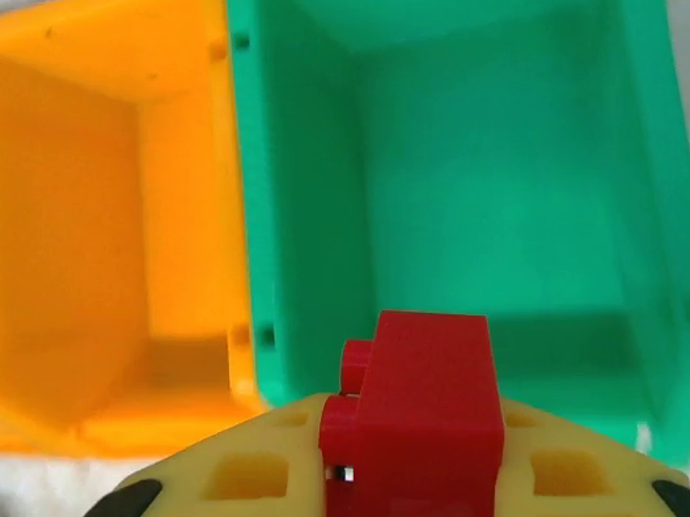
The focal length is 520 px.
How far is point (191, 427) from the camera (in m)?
0.197
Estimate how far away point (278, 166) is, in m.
0.156
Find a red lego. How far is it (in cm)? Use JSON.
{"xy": [413, 429], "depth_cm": 6.4}
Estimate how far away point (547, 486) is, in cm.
7.1
